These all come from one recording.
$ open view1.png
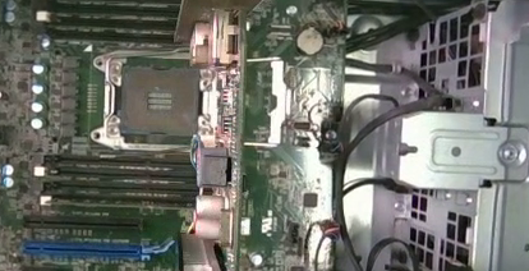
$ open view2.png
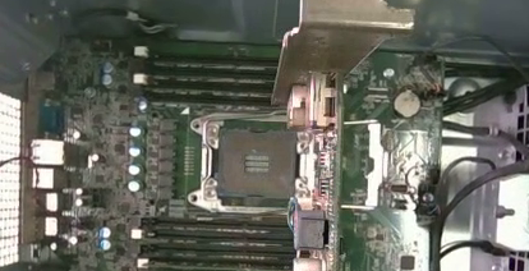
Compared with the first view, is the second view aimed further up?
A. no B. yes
B
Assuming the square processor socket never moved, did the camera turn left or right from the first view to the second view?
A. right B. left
B
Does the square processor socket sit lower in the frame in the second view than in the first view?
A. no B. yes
B
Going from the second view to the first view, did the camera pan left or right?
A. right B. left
A
